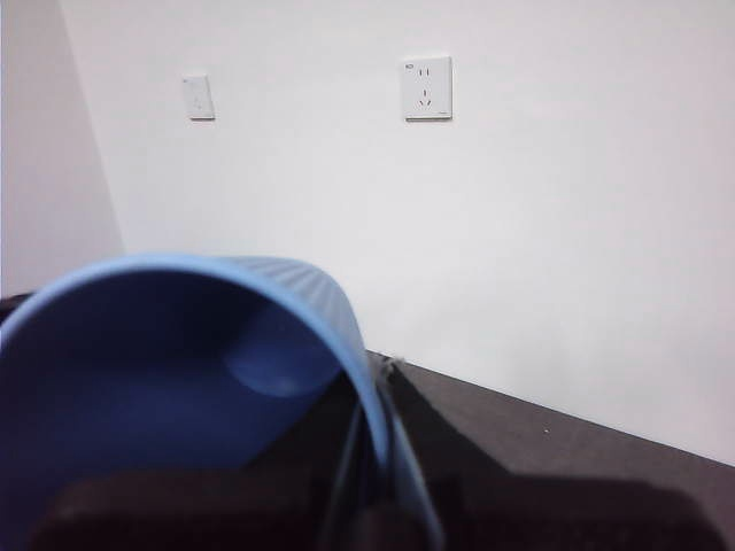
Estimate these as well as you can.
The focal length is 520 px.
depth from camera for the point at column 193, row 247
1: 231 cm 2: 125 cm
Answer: 2: 125 cm
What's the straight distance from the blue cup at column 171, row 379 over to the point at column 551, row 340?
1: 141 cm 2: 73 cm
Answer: 2: 73 cm
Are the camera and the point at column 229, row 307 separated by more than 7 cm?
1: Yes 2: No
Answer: 1: Yes
